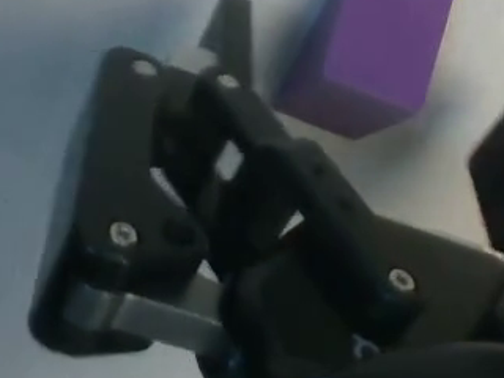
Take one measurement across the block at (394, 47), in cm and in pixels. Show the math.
Actual span: about 3.2 cm
Endpoints: (322, 15), (434, 66)
Span in pixels = sqrt((434 - 322)^2 + (66 - 15)^2) = 123 px
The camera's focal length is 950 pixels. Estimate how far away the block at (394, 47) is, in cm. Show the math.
Depth = focal length * actual span / span in pixels = 950 * 3.2 / 123 = 24.7 cm
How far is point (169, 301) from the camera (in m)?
0.149
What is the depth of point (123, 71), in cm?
18.7
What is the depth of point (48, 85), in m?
0.277
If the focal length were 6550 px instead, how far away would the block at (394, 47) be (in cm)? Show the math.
Depth = focal length * actual span / span in pixels = 6550 * 3.2 / 123 = 170.4 cm
